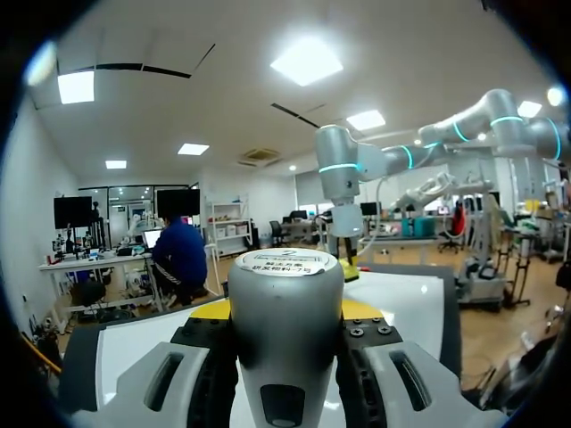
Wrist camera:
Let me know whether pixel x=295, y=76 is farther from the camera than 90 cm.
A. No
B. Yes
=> B
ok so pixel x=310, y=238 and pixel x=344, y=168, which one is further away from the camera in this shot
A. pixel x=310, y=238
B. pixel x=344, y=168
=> A
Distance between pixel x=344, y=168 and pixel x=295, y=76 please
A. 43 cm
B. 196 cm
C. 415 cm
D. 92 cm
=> B
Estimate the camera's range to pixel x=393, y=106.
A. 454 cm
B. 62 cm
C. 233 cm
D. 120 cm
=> C
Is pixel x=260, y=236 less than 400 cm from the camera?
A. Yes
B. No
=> B
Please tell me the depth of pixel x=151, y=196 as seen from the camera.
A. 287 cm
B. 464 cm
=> B
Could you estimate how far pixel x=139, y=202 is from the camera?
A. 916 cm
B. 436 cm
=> B
